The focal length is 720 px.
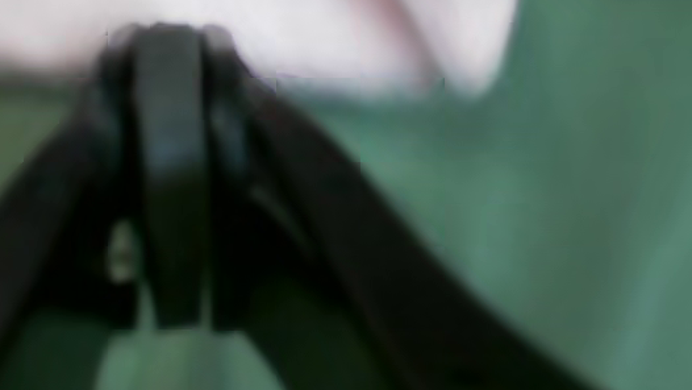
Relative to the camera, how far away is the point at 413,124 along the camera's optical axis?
0.14 meters

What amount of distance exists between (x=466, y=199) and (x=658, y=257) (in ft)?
0.11

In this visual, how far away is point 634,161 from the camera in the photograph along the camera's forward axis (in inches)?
5.59

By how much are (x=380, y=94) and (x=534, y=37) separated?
0.093 feet

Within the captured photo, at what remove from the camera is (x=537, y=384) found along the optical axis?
2.57 inches

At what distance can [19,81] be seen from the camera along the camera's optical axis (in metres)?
0.14

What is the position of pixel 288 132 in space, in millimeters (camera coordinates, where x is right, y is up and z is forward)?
(-8, 8, 94)

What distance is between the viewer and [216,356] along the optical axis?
0.15 metres

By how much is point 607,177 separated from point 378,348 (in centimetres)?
8.9

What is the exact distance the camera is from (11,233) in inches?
2.86

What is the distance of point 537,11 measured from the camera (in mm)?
136

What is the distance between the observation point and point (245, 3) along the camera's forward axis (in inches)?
5.19

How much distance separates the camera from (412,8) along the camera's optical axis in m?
0.13

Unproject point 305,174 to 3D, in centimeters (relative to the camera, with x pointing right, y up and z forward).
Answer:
(-0.5, 0.2, 8.7)

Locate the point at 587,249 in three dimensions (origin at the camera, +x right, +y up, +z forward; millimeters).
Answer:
(43, -9, 146)

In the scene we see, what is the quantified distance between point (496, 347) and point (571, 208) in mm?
81
